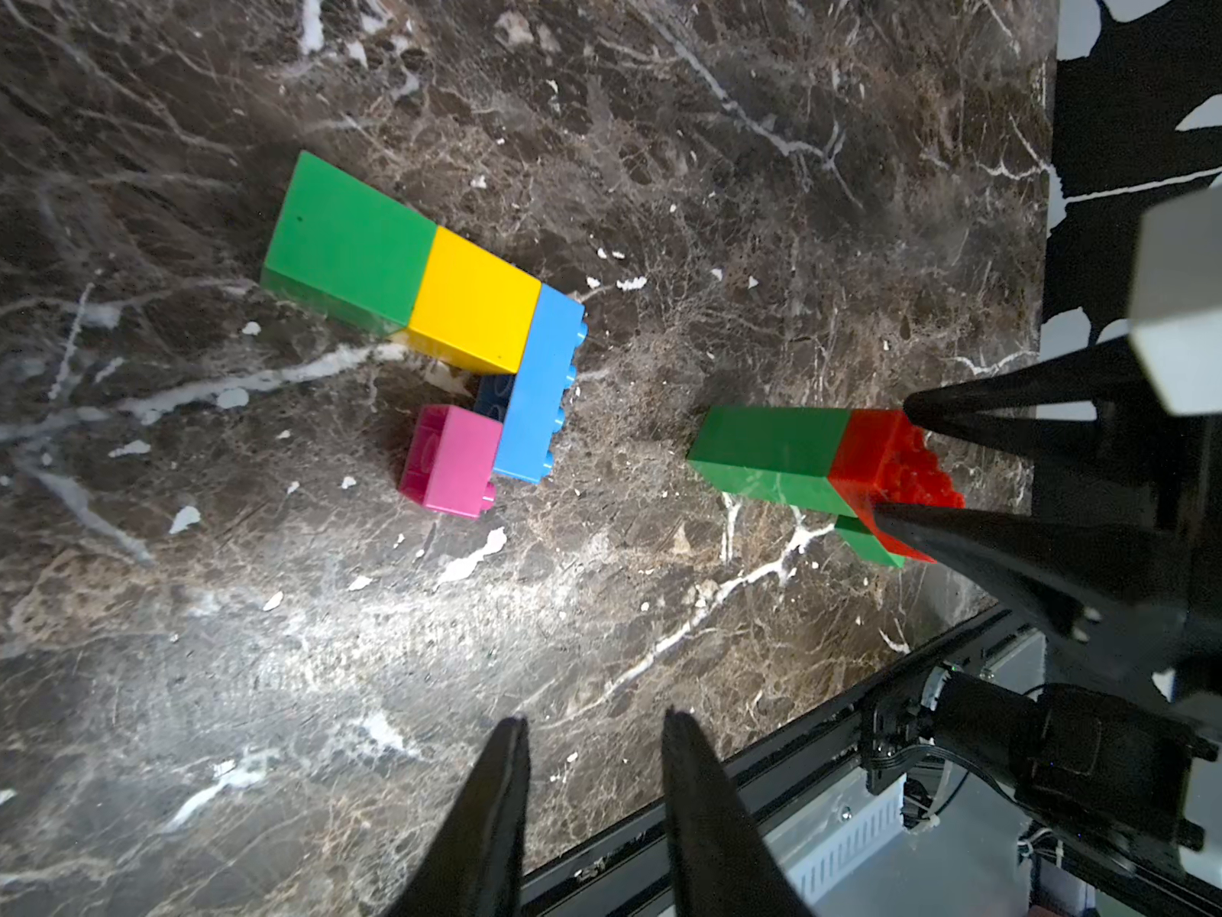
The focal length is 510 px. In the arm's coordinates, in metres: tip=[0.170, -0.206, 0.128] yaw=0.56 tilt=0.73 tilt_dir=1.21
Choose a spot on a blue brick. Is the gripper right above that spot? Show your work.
Blue brick: at (541, 389)
Where the gripper would land: (406, 576)
Error right in the image ≈ 0.039 m
Error up in the image ≈ 0.064 m
Image right, in the arm's axes = (cos(yaw), sin(yaw)) = (cos(0.56), sin(0.56)) = (0.847, 0.531)
Image up, in the arm's axes = (-sin(yaw), cos(yaw)) = (-0.531, 0.847)
Move = error right · image right + error up · image up = 0.039 · (0.847, 0.531) + 0.064 · (-0.531, 0.847) = (-0.001, 0.075) m
Target = tip + move = (0.170, -0.206) + (-0.001, 0.075) = (0.169, -0.131) m
Distance to move = √((-0.001)² + 0.075²) = 0.075 m
Lined up (within 0.02 m)? 0.075 ≥ 0.02, so no
